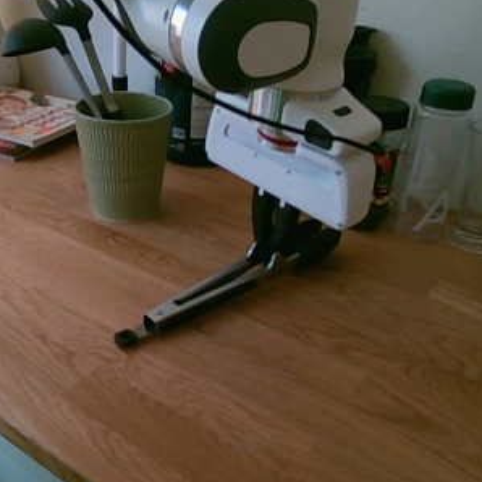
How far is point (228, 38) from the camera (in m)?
0.49
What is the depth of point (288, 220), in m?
0.67
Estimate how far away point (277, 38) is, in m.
0.51
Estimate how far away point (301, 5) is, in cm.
50.9
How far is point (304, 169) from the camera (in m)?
0.62
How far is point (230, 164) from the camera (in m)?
0.70
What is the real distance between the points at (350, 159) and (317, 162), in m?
0.03
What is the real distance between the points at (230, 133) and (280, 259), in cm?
15.3
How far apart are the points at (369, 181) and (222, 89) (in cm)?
17.3
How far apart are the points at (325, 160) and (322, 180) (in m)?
0.03
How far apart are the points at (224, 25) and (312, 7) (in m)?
0.08
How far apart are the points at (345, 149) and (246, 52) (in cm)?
13.2
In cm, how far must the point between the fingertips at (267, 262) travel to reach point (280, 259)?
1.9
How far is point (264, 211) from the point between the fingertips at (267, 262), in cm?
7.1
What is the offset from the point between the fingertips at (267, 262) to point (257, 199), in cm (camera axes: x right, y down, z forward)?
-1.8, -6.9, -3.9
